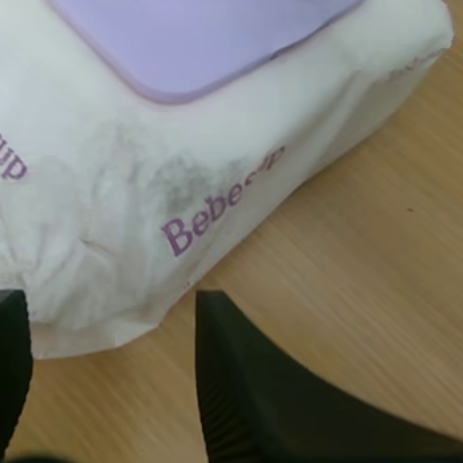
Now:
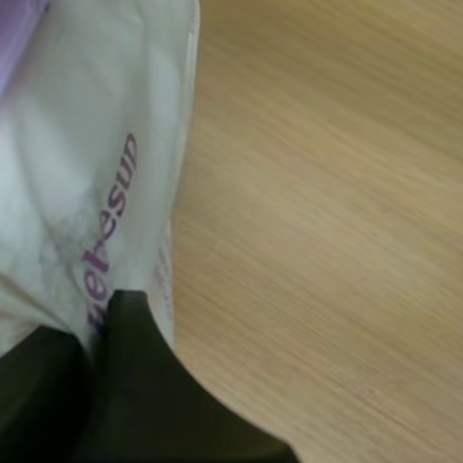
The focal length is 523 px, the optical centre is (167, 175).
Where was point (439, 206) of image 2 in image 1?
out of view
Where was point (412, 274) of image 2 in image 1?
out of view
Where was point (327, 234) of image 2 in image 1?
out of view
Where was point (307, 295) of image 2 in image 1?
out of view
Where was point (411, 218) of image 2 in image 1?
out of view
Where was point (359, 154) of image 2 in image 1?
out of view
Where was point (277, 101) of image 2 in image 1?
out of view
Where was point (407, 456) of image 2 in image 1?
out of view
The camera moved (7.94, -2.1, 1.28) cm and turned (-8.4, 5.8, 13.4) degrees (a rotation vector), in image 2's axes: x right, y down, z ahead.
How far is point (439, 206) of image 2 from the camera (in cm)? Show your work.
Match in image 1: out of view, so can't triangulate
Depth by eye ≈ 23.0 cm
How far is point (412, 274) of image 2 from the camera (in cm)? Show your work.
Match in image 1: out of view, so can't triangulate
Depth by eye ≈ 21.3 cm
